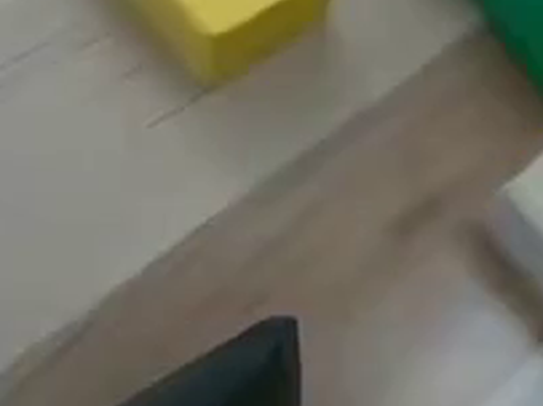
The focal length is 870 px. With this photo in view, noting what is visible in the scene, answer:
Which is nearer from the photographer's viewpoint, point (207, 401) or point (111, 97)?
point (207, 401)

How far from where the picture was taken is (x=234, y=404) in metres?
0.083

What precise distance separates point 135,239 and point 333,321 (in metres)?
0.029

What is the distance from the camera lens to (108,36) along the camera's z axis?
13.2 centimetres

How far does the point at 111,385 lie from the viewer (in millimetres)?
116

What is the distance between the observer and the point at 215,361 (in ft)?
0.304

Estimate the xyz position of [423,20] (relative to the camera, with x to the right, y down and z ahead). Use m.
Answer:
(0.025, -0.029, 0.137)

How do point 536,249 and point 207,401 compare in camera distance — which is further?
point 536,249

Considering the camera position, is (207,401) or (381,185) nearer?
(207,401)

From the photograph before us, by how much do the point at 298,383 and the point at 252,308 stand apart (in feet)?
0.048

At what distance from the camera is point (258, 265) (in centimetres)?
12.2

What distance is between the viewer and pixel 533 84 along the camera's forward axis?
0.443ft

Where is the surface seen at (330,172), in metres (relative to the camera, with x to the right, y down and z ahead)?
(0.009, -0.004, 0.128)

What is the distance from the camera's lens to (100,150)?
126 millimetres

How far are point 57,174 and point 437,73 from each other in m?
0.057

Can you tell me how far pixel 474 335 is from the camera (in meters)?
0.121

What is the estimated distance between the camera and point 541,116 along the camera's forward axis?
133mm

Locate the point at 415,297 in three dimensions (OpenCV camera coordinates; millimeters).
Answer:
(21, 14, 122)

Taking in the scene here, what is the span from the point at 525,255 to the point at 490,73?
3.2 centimetres
